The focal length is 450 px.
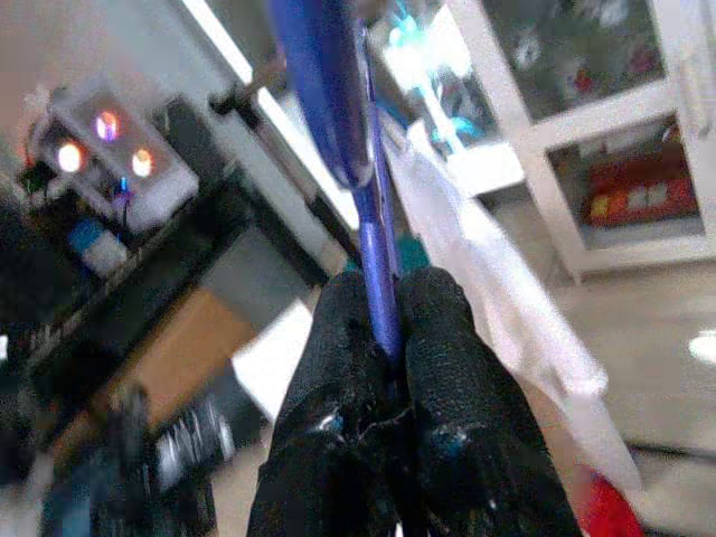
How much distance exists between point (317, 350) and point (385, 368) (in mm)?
11

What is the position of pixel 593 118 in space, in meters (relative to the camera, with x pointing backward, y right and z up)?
(-0.892, 0.465, 0.289)

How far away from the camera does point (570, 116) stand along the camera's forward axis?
0.911m

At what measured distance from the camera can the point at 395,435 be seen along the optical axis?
62 millimetres

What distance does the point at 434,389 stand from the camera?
6.1cm

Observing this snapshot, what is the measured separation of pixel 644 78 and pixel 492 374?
996mm

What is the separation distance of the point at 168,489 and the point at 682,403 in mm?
990

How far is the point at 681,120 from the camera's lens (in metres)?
0.818

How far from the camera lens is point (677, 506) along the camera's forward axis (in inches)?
30.76

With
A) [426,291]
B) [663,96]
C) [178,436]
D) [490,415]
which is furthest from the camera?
[663,96]

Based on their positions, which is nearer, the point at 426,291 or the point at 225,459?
the point at 426,291

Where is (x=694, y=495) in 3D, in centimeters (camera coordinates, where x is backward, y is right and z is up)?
(-78.1, 57.7, -39.7)

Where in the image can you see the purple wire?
(376, 256)

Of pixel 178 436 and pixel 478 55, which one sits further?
pixel 478 55

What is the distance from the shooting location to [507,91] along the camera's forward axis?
92.8 centimetres

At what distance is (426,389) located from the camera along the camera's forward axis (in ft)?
0.204

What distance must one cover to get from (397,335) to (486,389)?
1.8 centimetres

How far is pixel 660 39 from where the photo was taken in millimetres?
755
